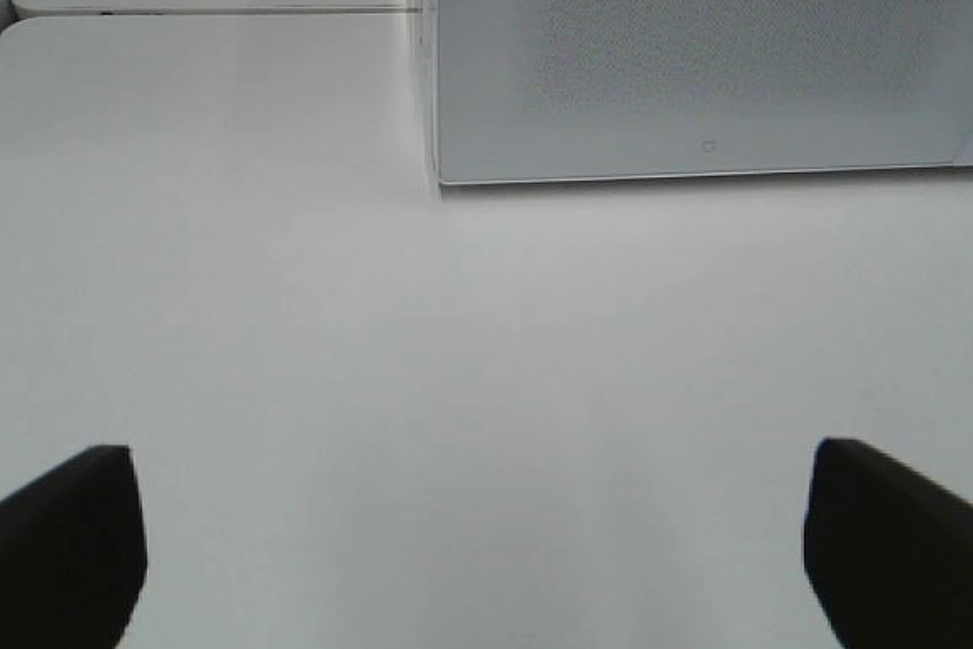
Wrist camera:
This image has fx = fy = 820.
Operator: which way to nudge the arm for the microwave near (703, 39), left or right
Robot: right
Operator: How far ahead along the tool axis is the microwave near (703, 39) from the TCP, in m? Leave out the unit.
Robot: 0.373
